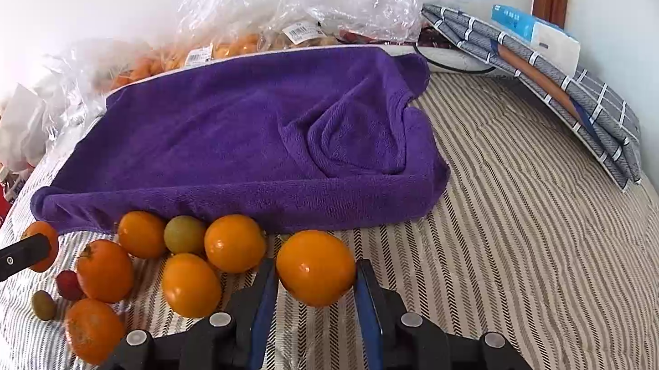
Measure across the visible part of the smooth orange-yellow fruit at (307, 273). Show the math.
Actual size ≈ 2.9 cm
Endpoints: (288, 291), (342, 242)
Size in the image = √((342 − 288)² + (291 − 242)²) = 73 px
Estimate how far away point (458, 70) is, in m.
0.262
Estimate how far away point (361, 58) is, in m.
0.266
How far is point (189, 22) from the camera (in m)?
0.365
